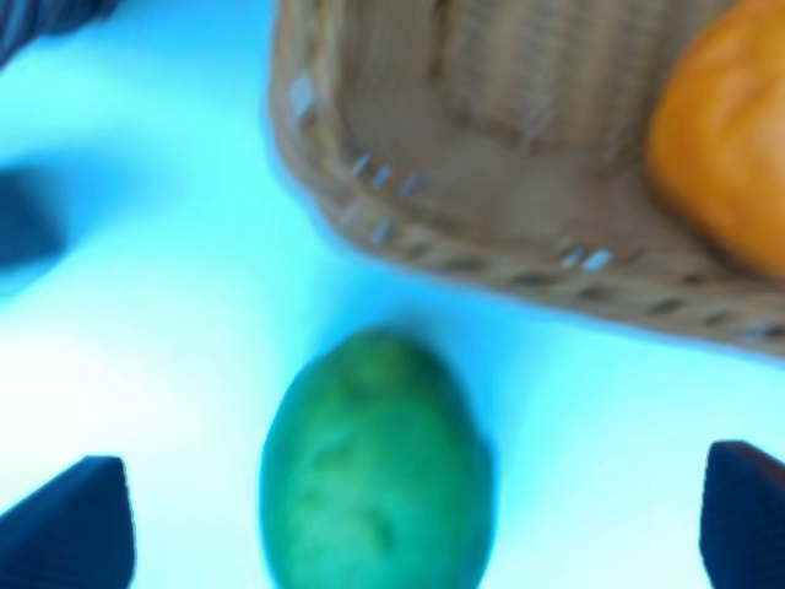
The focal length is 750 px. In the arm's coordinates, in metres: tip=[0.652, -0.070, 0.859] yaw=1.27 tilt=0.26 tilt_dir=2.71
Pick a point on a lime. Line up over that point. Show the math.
Lime: pixel (373, 473)
Where the gripper would land: (385, 369)
Offset right in the picture ≈ -0.004 m
Offset up in the picture ≈ -0.022 m
Picture right, in the arm's axes = (cos(yaw), sin(yaw)) = (cos(1.27), sin(1.27)) = (0.296, 0.955)
Picture up, in the arm's axes = (-sin(yaw), cos(yaw)) = (-0.955, 0.296)
Move = offset right × picture right + offset up × picture up = -0.004 × (0.296, 0.955) + (-0.022) × (-0.955, 0.296) = (0.020, -0.010) m
New position = tip + move = (0.652, -0.070) + (0.020, -0.010) = (0.672, -0.080) m
Length of the move = √(0.020² + (-0.010)²) = 0.022 m
Lined up to begin with (within 0.02 m)? 0.022 ≥ 0.02, so no
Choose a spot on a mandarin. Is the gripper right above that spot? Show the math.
Mandarin: pixel (724, 147)
Where the gripper would land: (385, 369)
Offset right in the picture ≈ 0.076 m
Offset up in the picture ≈ 0.057 m
Picture right, in the arm's axes = (cos(yaw), sin(yaw)) = (cos(1.27), sin(1.27)) = (0.296, 0.955)
Picture up, in the arm's axes = (-sin(yaw), cos(yaw)) = (-0.955, 0.296)
Move = offset right × picture right + offset up × picture up = 0.076 × (0.296, 0.955) + 0.057 × (-0.955, 0.296) = (-0.032, 0.089) m
New position = tip + move = (0.652, -0.070) + (-0.032, 0.089) = (0.620, 0.019) m
Length of the move = √((-0.032)² + 0.089²) = 0.095 m
Lined up (within 0.02 m)? 0.095 ≥ 0.02, so no
